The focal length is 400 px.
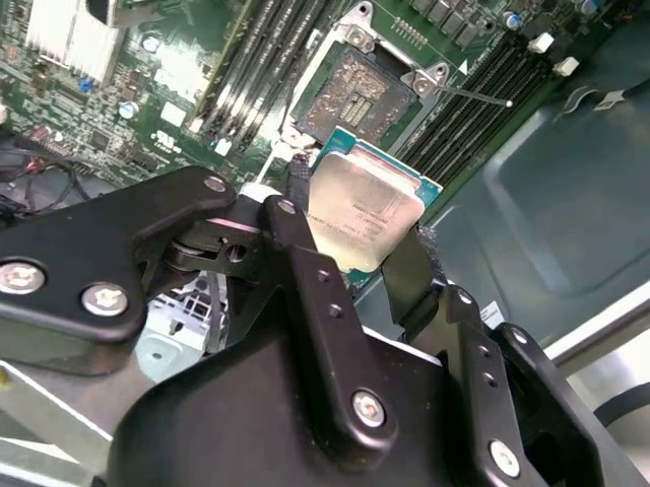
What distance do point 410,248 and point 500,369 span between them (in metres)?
0.063

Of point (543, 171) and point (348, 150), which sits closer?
point (348, 150)

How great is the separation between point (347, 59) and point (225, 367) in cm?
21.1

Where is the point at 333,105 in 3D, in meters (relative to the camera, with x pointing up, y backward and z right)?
(0.084, -0.247, 0.006)

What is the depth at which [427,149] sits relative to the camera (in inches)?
10.26

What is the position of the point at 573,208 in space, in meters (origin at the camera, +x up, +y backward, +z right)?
(0.015, -0.187, 0.117)

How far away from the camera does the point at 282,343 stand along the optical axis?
7.4 cm

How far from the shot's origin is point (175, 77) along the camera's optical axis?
244 millimetres

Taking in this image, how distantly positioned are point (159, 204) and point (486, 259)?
0.600 feet

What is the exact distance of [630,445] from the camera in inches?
10.58

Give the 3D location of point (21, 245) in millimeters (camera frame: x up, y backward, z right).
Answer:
(-1, -62, -47)

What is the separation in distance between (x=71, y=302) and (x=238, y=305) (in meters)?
0.049

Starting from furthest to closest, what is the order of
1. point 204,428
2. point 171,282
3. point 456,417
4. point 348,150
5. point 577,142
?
point 577,142 → point 348,150 → point 171,282 → point 456,417 → point 204,428

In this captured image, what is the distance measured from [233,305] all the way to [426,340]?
0.177 ft

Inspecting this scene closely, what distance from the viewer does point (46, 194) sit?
28.9cm

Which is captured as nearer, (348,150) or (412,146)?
(348,150)

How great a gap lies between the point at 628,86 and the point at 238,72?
0.667 feet

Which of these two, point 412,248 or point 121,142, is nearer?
point 412,248

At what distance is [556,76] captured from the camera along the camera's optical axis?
22.9 centimetres

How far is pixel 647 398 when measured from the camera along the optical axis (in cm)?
26.7

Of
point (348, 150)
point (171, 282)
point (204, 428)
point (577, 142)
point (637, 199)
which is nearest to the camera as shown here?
point (204, 428)

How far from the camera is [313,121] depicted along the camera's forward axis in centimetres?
25.2

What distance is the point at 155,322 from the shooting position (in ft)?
0.823
